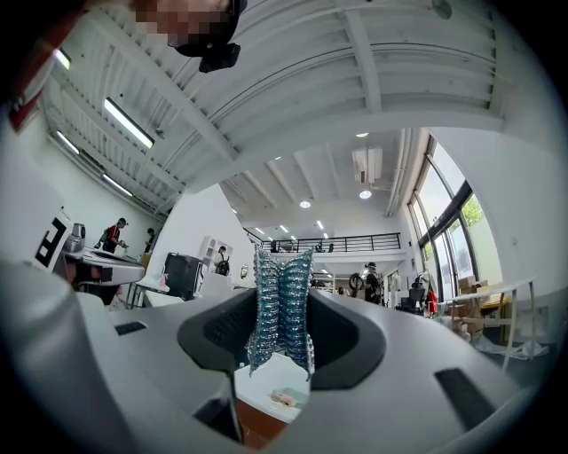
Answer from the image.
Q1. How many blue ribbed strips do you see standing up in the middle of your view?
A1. Two blue ribbed strips.

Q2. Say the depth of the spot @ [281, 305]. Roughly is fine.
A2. roughly 0.1 metres

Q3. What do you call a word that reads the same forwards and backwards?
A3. It's called a palindrome.

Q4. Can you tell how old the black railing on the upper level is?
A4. No, I can't tell the railing's age from what I see.

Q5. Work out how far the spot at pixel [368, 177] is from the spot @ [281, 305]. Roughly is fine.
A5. roughly 5.3 metres

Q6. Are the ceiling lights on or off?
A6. The ceiling lights are on.

